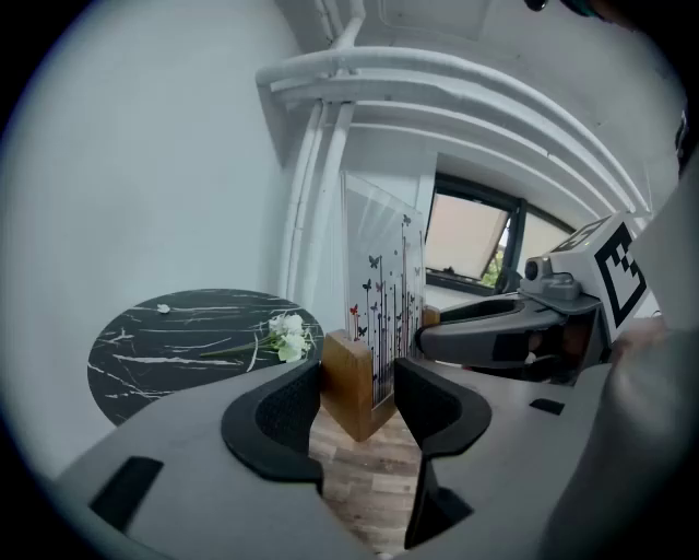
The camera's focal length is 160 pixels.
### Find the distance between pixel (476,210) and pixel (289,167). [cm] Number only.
153.8

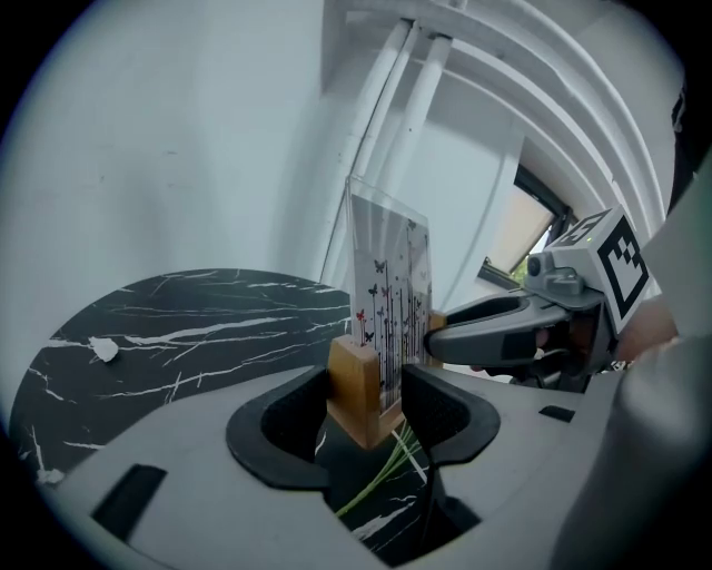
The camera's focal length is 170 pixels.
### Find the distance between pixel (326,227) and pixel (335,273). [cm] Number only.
19.3

